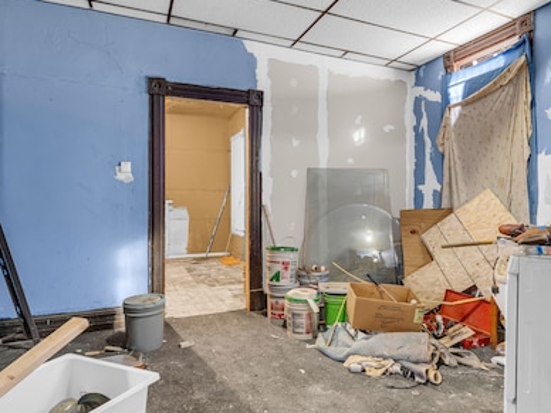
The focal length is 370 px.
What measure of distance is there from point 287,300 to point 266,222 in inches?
38.3

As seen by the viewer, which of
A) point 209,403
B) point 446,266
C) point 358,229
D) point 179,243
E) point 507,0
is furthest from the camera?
point 179,243

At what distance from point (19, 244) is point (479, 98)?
4125mm

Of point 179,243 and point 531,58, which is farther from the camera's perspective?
point 179,243

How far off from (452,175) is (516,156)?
73 centimetres

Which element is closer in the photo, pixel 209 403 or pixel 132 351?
pixel 209 403

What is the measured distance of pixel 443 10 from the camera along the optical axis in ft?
9.57

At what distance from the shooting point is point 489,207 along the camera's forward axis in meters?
3.23

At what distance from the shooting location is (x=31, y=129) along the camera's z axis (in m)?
3.09

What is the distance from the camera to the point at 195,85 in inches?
138

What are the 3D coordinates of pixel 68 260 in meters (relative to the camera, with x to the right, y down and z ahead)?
(-1.66, 0.44, 3.20)

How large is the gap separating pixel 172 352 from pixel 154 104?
2.06 m

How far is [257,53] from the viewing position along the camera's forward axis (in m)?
3.72

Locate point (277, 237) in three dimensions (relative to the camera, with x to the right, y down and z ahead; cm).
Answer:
(4, 32, 388)

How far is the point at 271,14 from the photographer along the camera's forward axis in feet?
10.3

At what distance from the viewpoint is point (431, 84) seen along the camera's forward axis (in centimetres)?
403

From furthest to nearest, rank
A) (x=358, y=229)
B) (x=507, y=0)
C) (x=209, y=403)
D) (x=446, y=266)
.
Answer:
(x=358, y=229) → (x=446, y=266) → (x=507, y=0) → (x=209, y=403)

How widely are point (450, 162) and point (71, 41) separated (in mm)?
3588

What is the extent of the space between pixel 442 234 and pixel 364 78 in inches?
76.0

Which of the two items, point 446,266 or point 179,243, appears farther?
point 179,243

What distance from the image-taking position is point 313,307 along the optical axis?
9.82ft

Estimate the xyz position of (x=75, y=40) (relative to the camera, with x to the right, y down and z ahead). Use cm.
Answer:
(-159, -134, 319)

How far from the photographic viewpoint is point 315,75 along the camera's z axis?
3.95 metres
